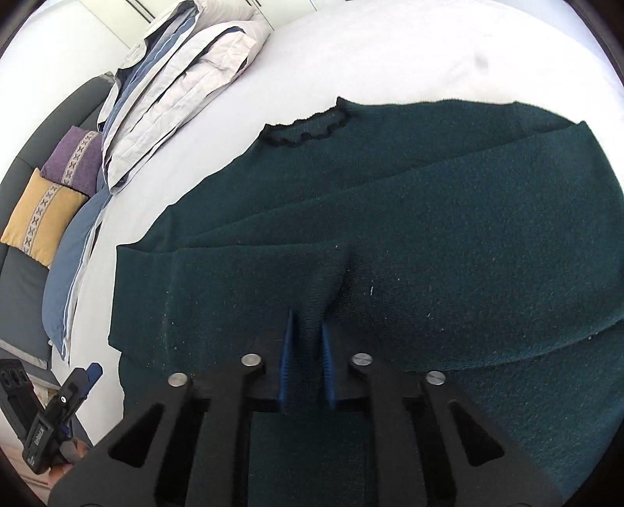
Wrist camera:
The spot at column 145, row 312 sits 21.4 cm from the camera.
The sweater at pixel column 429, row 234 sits 12.2 cm from the camera.
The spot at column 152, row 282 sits 22.6 cm from the camera.
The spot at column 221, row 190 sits 24.4 cm from the camera.
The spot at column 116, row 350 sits 24.8 cm from the camera.
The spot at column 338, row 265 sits 13.1 cm from the camera.
